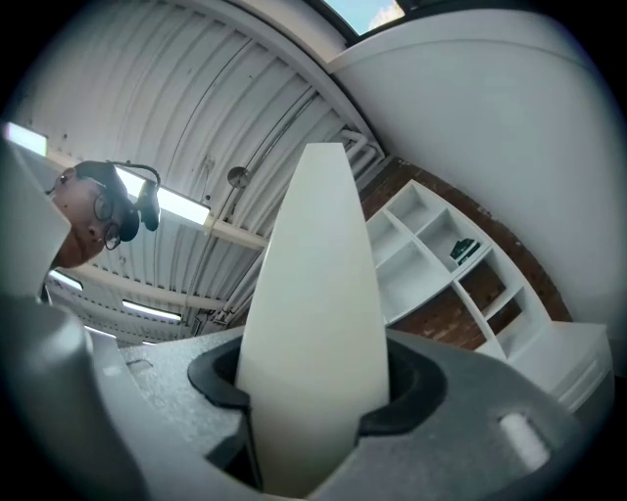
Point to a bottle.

I can't find the bottle in this picture.

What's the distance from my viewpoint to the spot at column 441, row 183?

Roughly 3.4 feet.

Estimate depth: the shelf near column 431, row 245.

Somewhere near 3.0 feet.

